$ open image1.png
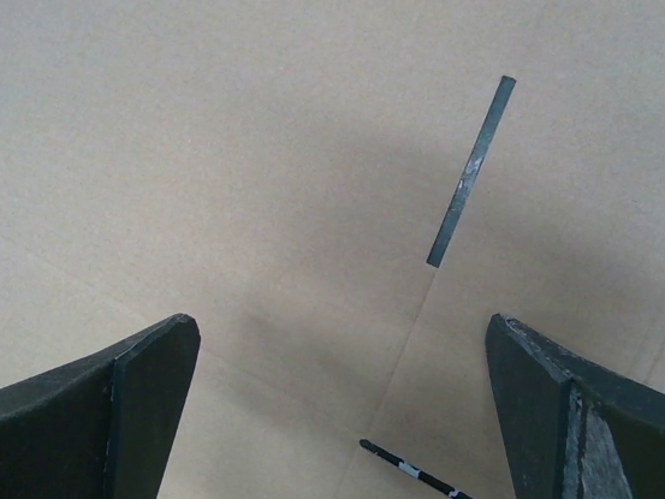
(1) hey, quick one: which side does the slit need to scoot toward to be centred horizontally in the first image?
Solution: Left
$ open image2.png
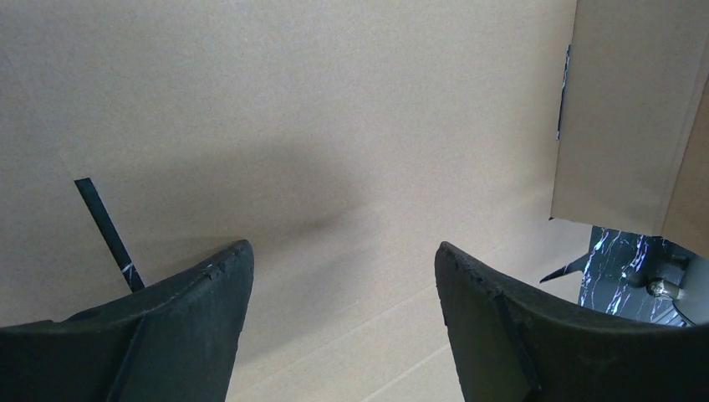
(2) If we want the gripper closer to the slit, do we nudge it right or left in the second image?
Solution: Left
